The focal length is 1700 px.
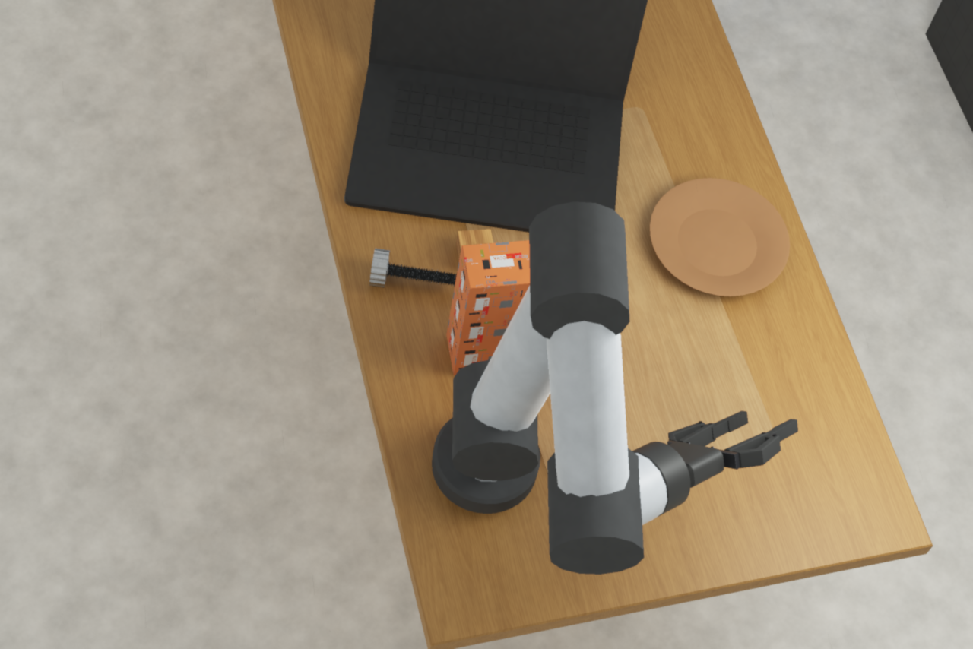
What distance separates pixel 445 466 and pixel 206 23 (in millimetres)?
1431

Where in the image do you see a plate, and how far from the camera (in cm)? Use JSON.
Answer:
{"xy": [720, 236], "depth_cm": 223.9}

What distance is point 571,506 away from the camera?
5.590 ft

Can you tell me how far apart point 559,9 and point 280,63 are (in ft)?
3.25

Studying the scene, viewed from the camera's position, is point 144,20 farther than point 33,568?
Yes

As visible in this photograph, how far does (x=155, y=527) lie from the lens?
2.60m

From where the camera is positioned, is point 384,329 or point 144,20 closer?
point 384,329

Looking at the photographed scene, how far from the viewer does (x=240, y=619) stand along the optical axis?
2543mm

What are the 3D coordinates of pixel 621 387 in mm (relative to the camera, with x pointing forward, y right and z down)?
(1691, 135, 63)

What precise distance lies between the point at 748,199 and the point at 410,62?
0.49m

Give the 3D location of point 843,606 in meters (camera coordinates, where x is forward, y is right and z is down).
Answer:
(2.661, 0.560, 0.443)

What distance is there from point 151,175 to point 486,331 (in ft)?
3.70

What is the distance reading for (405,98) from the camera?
229.0cm

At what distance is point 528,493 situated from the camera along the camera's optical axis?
201.3cm

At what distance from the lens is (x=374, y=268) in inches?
83.10

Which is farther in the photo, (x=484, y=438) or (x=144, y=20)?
(x=144, y=20)

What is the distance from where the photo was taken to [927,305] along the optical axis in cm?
297.6

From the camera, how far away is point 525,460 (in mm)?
1902
